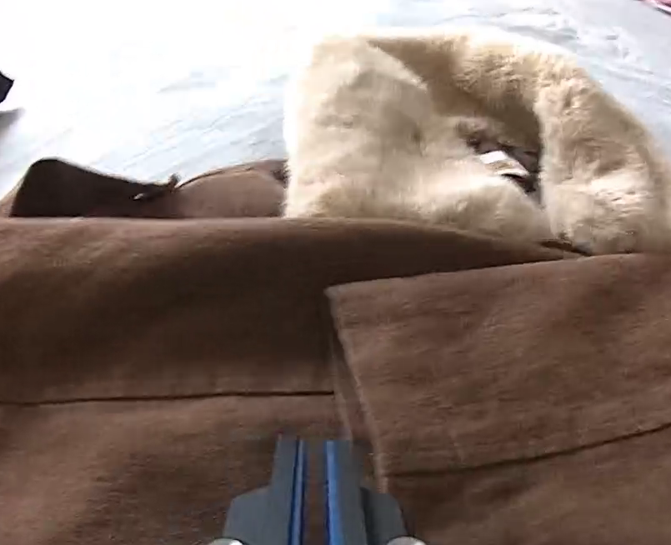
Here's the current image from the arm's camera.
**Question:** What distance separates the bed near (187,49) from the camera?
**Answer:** 435 mm

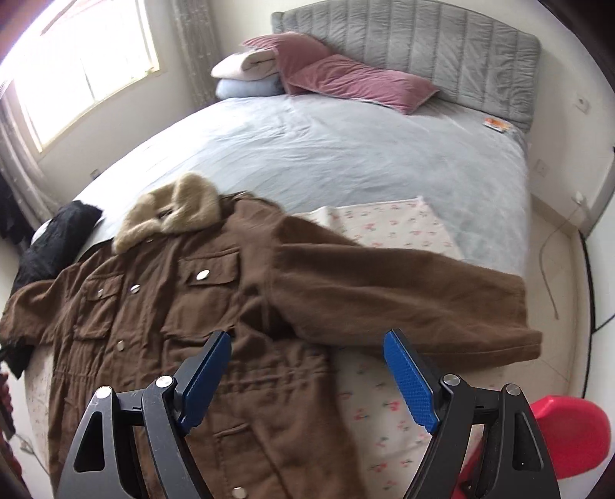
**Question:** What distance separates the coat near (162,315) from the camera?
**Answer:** 295 mm

